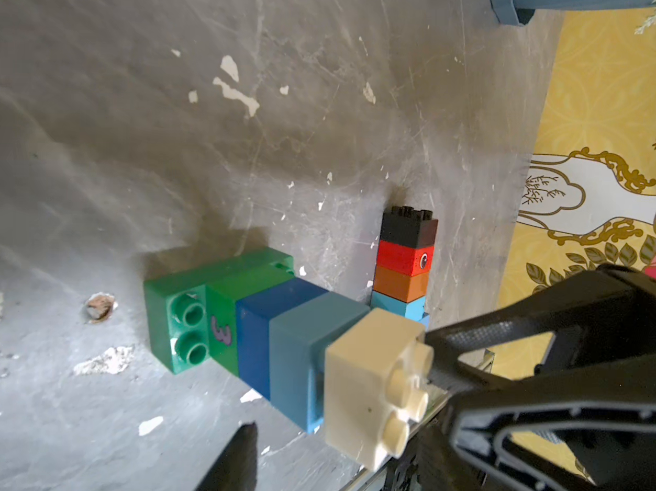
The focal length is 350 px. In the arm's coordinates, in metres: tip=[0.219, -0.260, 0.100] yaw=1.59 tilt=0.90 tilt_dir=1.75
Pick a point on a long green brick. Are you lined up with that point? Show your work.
Long green brick: at (179, 320)
Where the gripper would land if it went straight down: (195, 347)
Error right in the picture: about -0.004 m
Error up in the picture: about 0.012 m
Picture right, in the arm's axes = (cos(yaw), sin(yaw)) = (cos(1.59), sin(1.59)) = (-0.019, 1.000)
Picture up, in the arm's axes = (-sin(yaw), cos(yaw)) = (-1.000, -0.019)
Move = error right * picture right + error up * picture up = -0.004 * (-0.019, 1.000) + 0.012 * (-1.000, -0.019) = (-0.012, -0.004) m
Target = tip + move = (0.219, -0.260) + (-0.012, -0.004) = (0.207, -0.264) m
Distance to move = sqrt((-0.012)^2 + (-0.004)^2) = 0.013 m
Lined up (within 0.02 m)? 0.013 < 0.02, so yes
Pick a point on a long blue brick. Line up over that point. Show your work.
Long blue brick: at (266, 305)
Where the gripper would land if it went straight down: (195, 347)
Error right in the picture: about 0.015 m
Error up in the picture: about 0.020 m
Picture right, in the arm's axes = (cos(yaw), sin(yaw)) = (cos(1.59), sin(1.59)) = (-0.019, 1.000)
Picture up, in the arm's axes = (-sin(yaw), cos(yaw)) = (-1.000, -0.019)
Move = error right * picture right + error up * picture up = 0.015 * (-0.019, 1.000) + 0.020 * (-1.000, -0.019) = (-0.020, 0.015) m
Target = tip + move = (0.219, -0.260) + (-0.020, 0.015) = (0.199, -0.245) m
Distance to move = sqrt((-0.020)^2 + 0.015^2) = 0.025 m
Already lined up (within 0.02 m)? 0.025 >= 0.02, so no
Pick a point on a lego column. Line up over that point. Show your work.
Lego column: at (409, 226)
Where the gripper would land if it went straight down: (195, 347)
Error right in the picture: about 0.166 m
Error up in the picture: about 0.008 m
Picture right, in the arm's axes = (cos(yaw), sin(yaw)) = (cos(1.59), sin(1.59)) = (-0.019, 1.000)
Picture up, in the arm's axes = (-sin(yaw), cos(yaw)) = (-1.000, -0.019)
Move = error right * picture right + error up * picture up = 0.166 * (-0.019, 1.000) + 0.008 * (-1.000, -0.019) = (-0.011, 0.166) m
Target = tip + move = (0.219, -0.260) + (-0.011, 0.166) = (0.208, -0.094) m
Distance to move = sqrt((-0.011)^2 + 0.166^2) = 0.166 m
Already lined up (within 0.02 m)? 0.166 >= 0.02, so no
